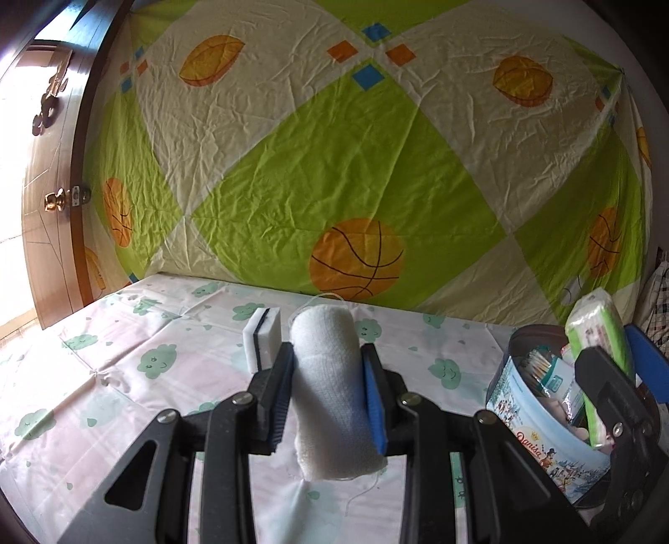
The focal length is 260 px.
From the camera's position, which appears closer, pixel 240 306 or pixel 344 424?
pixel 344 424

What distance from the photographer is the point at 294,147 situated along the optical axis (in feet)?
1.122

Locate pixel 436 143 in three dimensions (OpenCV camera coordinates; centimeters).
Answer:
(15.8, -20.6, 30.5)

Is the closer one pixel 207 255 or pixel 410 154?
pixel 410 154

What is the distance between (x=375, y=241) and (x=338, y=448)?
32.7cm

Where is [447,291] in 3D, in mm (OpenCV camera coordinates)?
(208, 8, 408)

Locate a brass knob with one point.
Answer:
(54, 202)

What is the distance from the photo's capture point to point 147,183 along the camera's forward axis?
1.305 feet

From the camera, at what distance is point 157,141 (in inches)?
14.36

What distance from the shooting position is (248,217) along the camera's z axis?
1.299 ft

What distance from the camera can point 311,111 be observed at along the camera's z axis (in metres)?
0.318

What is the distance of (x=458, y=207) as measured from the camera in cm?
33.5

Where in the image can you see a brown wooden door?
(54, 176)

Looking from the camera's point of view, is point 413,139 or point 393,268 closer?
point 413,139

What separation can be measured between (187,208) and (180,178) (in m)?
0.060

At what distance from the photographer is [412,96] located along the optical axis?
0.933 feet

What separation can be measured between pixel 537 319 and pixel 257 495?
1.778 feet

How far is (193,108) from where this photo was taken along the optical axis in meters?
0.335

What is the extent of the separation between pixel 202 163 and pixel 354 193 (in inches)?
10.55
